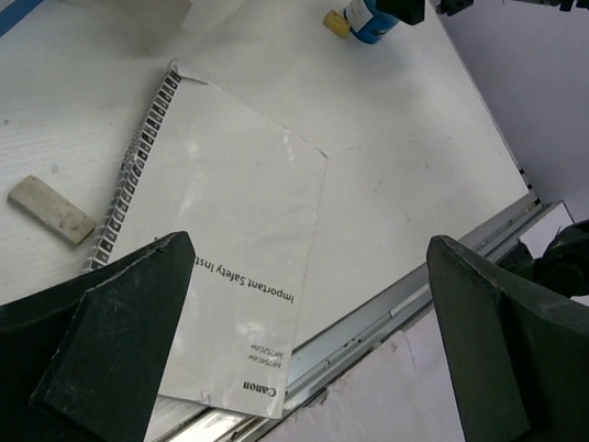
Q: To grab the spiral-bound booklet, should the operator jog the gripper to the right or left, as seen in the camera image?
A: left
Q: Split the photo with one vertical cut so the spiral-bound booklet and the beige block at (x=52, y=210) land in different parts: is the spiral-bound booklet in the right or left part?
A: right
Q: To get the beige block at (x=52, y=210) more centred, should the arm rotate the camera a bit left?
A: yes
